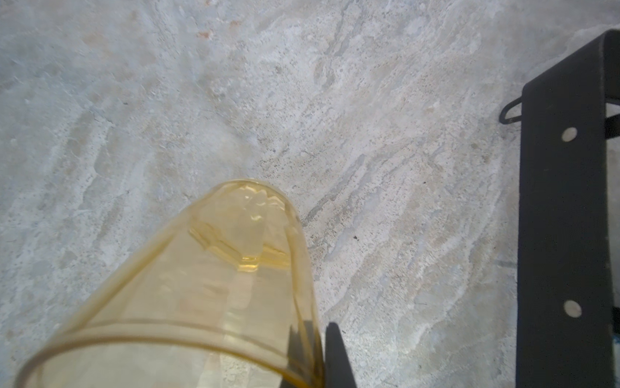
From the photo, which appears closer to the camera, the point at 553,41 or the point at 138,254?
the point at 138,254

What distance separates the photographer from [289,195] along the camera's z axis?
188 mm

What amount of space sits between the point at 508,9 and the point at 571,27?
0.063m

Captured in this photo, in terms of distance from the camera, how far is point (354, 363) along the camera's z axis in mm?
174

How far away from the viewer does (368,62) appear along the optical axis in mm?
208

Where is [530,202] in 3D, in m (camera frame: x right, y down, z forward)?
(0.150, 0.006, 0.164)

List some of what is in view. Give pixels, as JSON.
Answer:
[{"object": "amber tumbler", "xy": [205, 294]}]

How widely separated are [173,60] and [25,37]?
106 mm

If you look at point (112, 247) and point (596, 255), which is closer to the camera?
point (596, 255)

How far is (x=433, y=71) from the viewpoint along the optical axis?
21.1cm

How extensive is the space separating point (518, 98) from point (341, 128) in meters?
0.143

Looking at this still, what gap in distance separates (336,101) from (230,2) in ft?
0.383

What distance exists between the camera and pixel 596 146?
13.3cm

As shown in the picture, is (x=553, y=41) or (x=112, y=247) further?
(x=553, y=41)

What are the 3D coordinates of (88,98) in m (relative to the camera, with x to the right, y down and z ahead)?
(-0.164, -0.066, 0.188)

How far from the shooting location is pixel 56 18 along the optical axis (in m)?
0.195

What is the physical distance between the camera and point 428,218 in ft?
0.632

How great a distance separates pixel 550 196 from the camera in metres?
0.153
